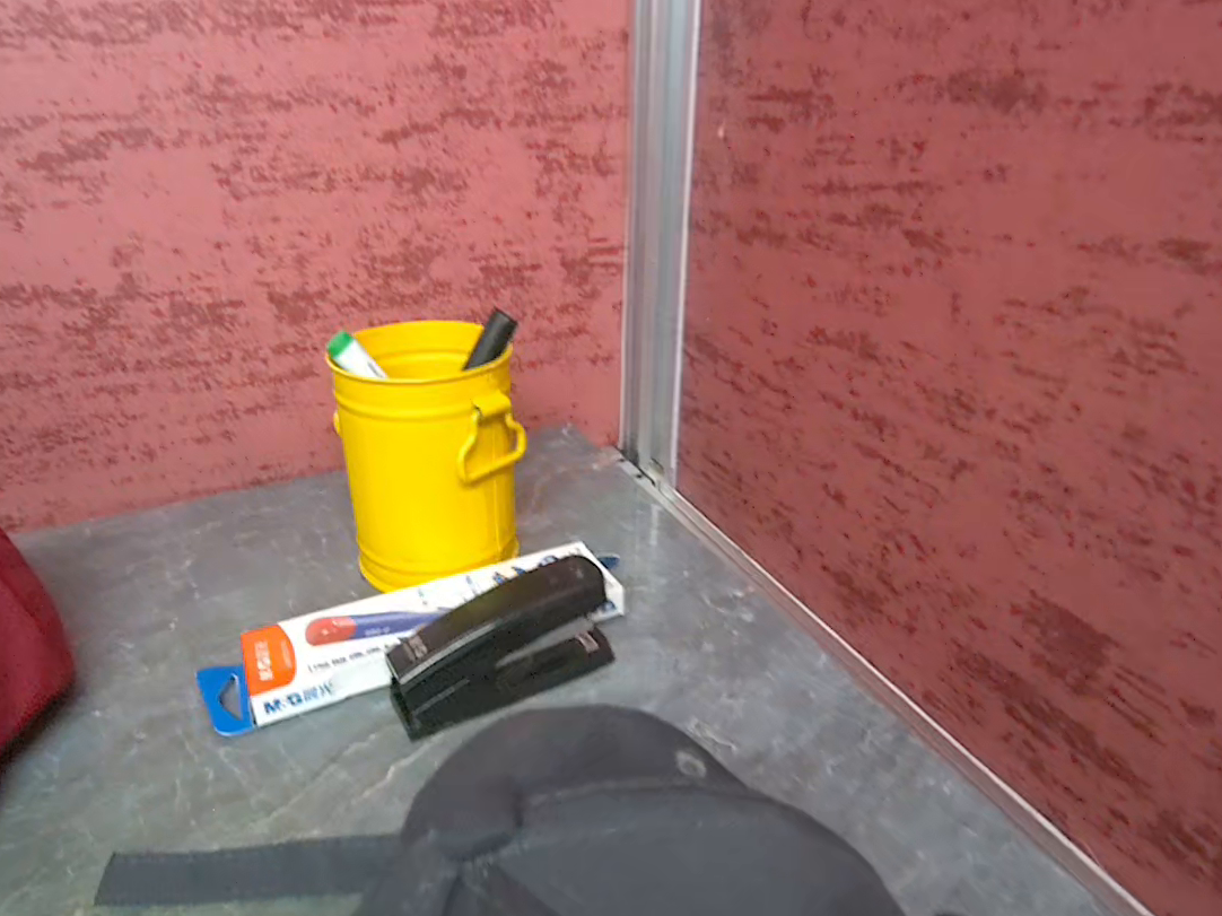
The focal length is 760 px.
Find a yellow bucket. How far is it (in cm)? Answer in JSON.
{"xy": [430, 433], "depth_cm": 36.4}
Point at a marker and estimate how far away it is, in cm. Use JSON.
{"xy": [348, 354], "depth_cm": 38.1}
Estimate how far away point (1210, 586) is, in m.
0.26
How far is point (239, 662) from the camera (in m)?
0.37
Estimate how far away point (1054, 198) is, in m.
0.28
